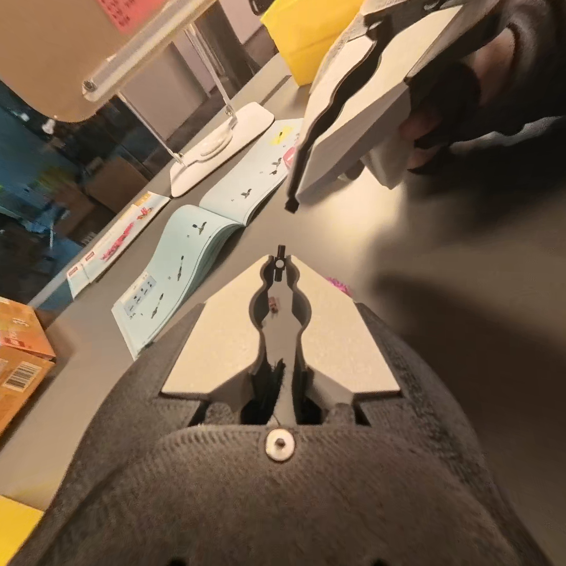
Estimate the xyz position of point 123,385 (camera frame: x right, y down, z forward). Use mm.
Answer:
(-44, 28, 65)

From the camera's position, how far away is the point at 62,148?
3443 mm

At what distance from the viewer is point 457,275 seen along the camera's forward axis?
153mm

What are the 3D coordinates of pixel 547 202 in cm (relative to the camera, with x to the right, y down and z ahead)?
(16.6, -5.0, 14.9)

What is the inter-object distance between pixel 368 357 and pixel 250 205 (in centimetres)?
25.5

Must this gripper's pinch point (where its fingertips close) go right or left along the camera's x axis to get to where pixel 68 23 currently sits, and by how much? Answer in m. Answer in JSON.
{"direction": "left", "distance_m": 0.269}

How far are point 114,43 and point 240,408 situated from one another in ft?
1.59

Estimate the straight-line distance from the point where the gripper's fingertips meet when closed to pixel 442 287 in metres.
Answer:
0.10

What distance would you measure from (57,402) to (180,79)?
4.29 metres

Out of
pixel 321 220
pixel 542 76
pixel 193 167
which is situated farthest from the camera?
pixel 193 167

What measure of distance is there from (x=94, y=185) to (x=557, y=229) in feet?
9.78

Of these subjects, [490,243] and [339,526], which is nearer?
[339,526]

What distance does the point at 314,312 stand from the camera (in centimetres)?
9.2

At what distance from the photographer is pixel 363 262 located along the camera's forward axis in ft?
0.62

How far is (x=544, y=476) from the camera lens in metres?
0.10

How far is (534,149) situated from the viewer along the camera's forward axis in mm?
170

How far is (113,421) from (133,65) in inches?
18.04

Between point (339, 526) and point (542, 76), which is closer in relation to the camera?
point (339, 526)

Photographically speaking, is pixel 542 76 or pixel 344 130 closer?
pixel 344 130

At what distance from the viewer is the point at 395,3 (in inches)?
4.87

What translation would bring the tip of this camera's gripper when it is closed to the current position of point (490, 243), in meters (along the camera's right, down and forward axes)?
(0.133, -0.010, 0.001)

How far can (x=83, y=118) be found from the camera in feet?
1.12

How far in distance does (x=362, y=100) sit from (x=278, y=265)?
9.1 cm

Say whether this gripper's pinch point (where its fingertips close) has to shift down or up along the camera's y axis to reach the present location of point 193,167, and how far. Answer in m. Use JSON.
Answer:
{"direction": "up", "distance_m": 0.204}

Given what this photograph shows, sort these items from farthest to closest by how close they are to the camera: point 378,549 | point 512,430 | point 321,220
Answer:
point 321,220
point 512,430
point 378,549

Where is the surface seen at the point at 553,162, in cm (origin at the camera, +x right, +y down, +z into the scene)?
(18.2, -8.1, 16.0)

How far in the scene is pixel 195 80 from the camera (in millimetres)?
3343
